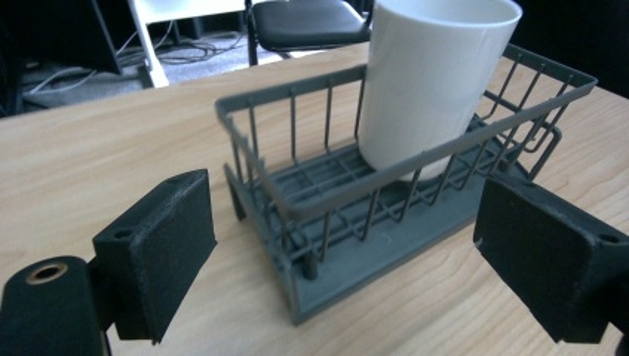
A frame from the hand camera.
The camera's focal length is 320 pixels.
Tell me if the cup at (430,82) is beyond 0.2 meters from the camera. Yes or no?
No.
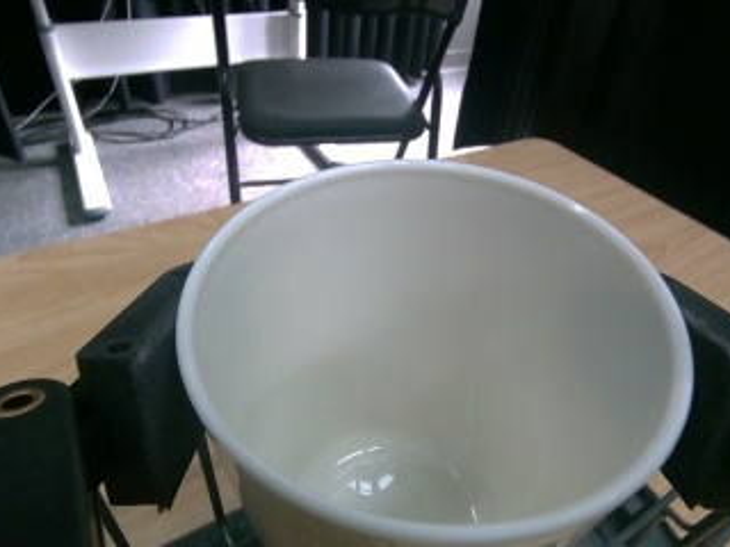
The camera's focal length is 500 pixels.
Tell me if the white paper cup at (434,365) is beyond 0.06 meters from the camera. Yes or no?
Yes.
